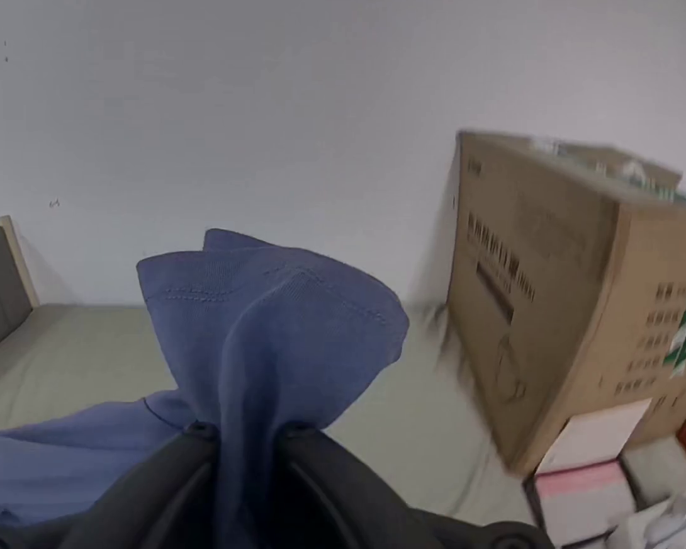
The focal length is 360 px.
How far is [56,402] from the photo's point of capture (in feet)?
2.084

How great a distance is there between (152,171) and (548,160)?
3.187 ft

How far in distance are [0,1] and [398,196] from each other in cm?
146.4

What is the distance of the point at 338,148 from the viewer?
2.970 feet

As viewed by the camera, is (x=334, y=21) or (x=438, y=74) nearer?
(x=334, y=21)

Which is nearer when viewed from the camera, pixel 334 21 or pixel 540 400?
pixel 540 400

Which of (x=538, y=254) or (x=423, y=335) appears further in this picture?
(x=423, y=335)

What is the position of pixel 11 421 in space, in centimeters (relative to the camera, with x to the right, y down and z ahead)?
(-76.2, 37.9, 54.5)

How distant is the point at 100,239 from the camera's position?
3.168ft

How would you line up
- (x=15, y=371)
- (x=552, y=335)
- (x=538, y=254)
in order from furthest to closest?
(x=15, y=371), (x=538, y=254), (x=552, y=335)

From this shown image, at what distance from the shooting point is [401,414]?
717 millimetres

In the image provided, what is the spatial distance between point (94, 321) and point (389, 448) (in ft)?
3.231

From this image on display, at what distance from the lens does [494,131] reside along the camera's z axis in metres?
0.902

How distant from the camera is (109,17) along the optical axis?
26.25 inches

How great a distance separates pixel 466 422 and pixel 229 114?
0.923m

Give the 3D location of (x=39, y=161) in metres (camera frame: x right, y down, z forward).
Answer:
(-0.964, -0.377, 0.823)

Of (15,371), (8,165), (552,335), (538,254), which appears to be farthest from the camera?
(8,165)

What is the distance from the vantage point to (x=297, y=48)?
780 millimetres

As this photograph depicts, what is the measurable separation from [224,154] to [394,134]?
0.460 m

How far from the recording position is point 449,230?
102.3 cm

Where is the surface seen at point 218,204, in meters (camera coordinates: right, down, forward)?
(-0.347, -0.198, 0.949)

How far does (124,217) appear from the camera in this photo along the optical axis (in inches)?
36.99

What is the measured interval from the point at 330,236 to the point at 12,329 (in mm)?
1182
